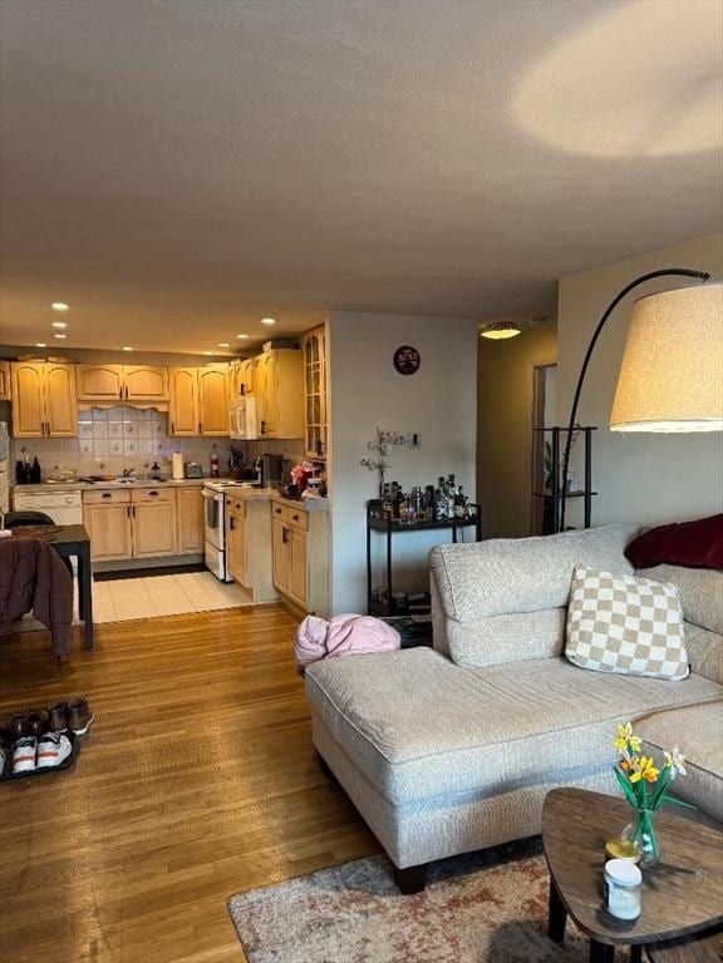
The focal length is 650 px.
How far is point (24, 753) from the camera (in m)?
2.818
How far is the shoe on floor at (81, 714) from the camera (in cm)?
313.7
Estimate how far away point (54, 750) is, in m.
2.859
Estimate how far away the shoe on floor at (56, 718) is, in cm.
307.8
